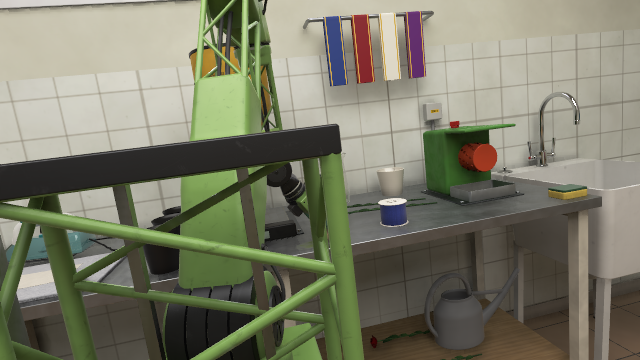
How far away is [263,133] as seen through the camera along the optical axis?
25.1cm

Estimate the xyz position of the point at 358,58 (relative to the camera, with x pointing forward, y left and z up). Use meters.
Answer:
(1.421, -0.162, 0.510)

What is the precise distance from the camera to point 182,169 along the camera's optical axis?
0.241 m

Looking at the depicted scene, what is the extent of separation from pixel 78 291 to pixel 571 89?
2.191m

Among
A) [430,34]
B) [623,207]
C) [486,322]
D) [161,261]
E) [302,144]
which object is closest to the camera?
[302,144]

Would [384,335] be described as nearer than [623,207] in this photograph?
No

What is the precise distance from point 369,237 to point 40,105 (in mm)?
1331

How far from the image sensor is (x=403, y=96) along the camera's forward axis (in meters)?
1.586

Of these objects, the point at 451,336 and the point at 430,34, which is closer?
the point at 451,336

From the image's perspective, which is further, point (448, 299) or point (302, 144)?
point (448, 299)

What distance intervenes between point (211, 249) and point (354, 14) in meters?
1.483

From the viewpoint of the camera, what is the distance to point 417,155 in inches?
64.44

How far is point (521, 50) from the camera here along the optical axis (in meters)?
1.681

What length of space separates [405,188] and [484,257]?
0.626 m

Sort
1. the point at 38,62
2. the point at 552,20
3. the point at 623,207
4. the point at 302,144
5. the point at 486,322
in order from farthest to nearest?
the point at 552,20 → the point at 486,322 → the point at 38,62 → the point at 623,207 → the point at 302,144

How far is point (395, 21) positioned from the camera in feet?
4.704

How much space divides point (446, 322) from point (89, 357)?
134.0cm

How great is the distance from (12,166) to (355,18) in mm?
1393

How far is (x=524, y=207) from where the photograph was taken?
1076mm

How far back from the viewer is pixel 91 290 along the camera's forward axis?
338mm

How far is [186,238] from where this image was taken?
255mm

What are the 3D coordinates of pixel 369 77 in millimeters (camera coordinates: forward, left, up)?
(1440, -211, 436)

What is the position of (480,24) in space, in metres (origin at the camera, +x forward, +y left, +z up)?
(1.621, -0.769, 0.745)
